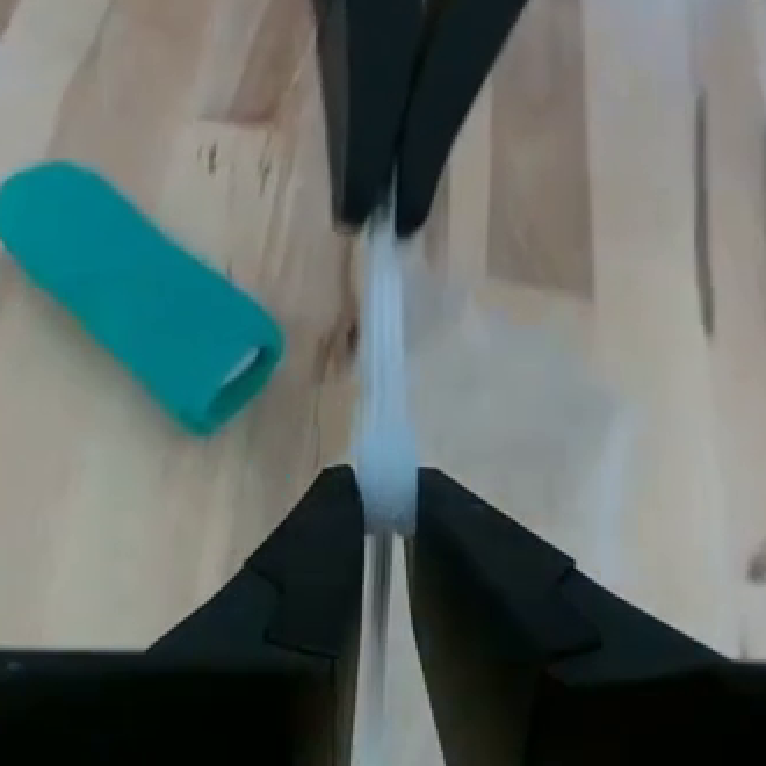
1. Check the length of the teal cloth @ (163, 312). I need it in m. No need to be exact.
0.11
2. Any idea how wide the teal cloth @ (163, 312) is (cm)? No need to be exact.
4
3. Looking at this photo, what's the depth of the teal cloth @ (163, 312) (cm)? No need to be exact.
24
